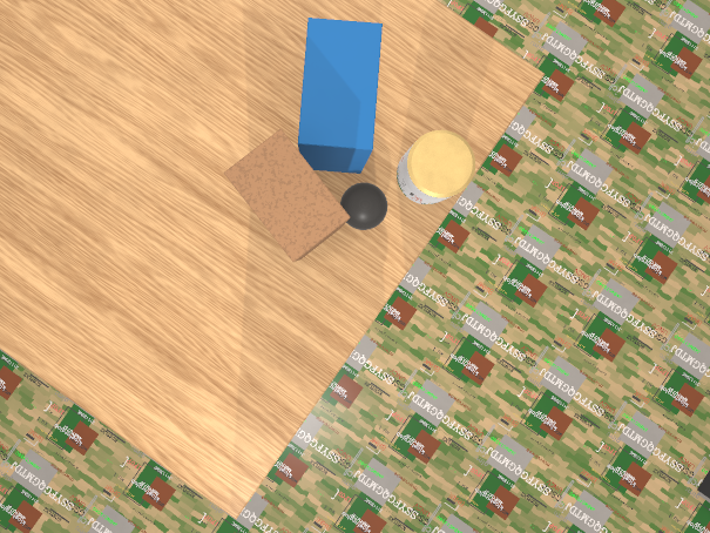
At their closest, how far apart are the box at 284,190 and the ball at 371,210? 0.007 m.
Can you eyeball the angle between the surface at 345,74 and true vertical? 90 degrees.
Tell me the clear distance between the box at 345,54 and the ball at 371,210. 0.014 m.
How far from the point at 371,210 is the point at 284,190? 0.211 m.
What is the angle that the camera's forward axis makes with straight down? 3 degrees.
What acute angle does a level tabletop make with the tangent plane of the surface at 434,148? 0 degrees.
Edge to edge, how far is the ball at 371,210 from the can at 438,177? 0.024 m.
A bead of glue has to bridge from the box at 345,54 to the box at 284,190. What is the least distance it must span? 0.007 m.
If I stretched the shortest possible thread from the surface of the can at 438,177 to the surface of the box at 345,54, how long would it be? 0.044 m.
